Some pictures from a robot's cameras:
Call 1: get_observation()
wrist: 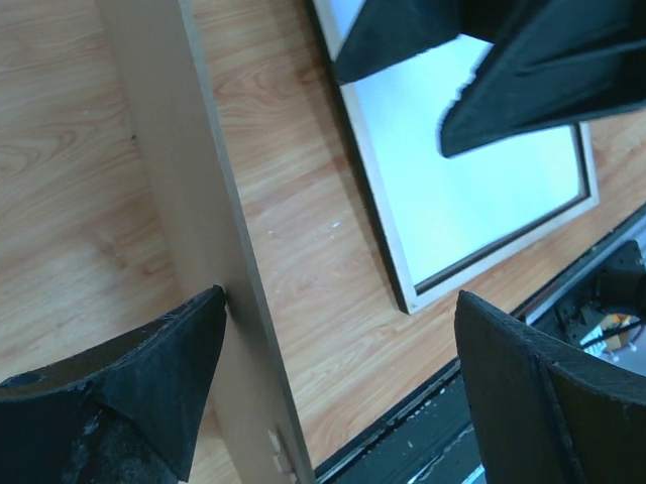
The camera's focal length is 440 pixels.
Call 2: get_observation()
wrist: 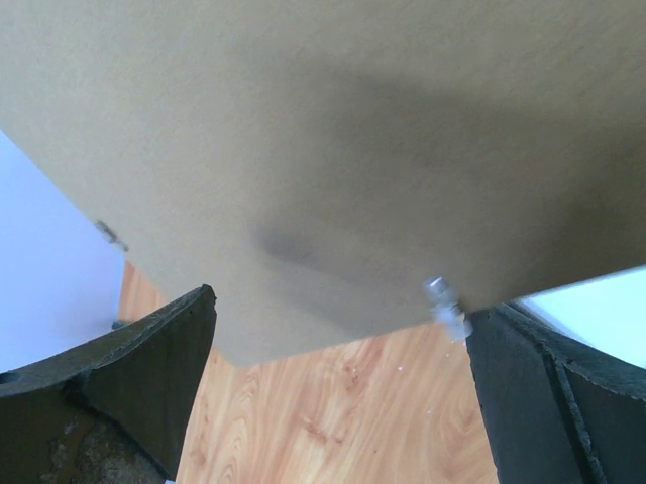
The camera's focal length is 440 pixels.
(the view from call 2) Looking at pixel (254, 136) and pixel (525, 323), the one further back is pixel (254, 136).
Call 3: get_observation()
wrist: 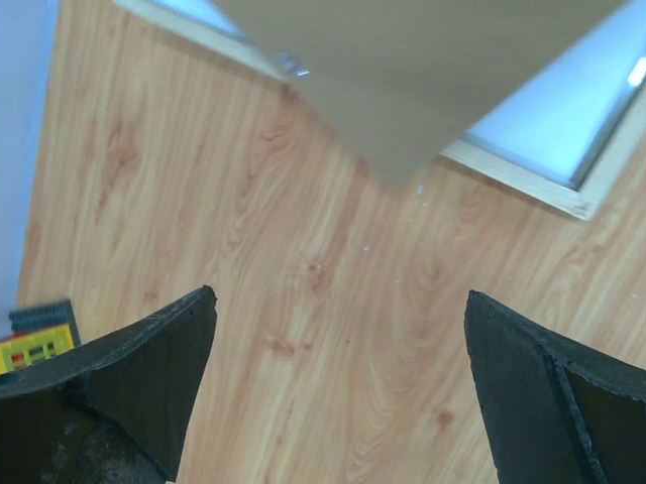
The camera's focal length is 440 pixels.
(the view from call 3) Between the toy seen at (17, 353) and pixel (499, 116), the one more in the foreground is pixel (499, 116).
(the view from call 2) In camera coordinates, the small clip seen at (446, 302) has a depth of 0.140 meters.
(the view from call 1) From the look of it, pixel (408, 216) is 0.466 meters from the camera.
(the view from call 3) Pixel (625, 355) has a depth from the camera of 0.301 meters.
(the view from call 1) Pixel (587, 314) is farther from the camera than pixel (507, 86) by 0.453 meters.
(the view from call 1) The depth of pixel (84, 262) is 0.365 meters.
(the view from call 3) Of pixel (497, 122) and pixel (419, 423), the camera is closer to pixel (497, 122).
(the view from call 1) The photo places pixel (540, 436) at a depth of 0.083 meters.
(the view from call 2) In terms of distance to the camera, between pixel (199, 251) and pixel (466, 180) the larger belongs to pixel (199, 251).
